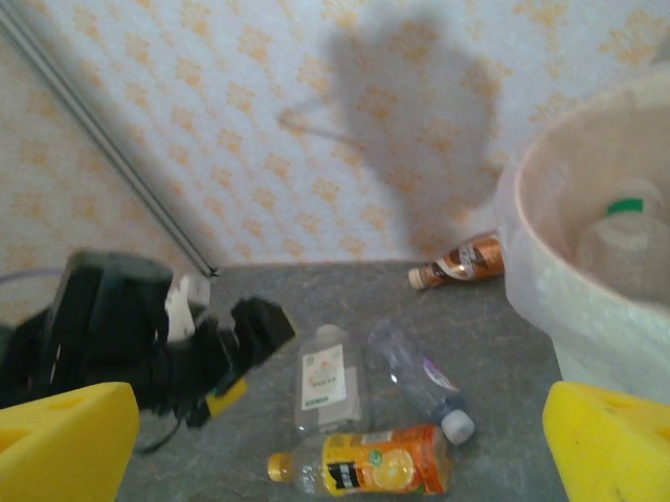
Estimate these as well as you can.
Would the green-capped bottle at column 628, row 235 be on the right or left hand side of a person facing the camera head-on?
left
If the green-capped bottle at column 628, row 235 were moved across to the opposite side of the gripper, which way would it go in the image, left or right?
left
